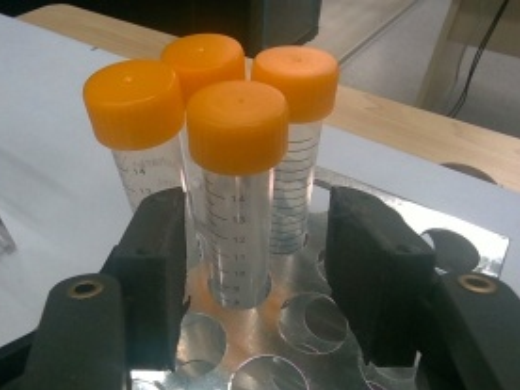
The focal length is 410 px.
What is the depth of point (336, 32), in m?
2.122
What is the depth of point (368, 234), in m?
0.080
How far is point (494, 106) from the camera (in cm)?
165.3
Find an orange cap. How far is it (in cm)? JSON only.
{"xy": [132, 89], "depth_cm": 8.5}
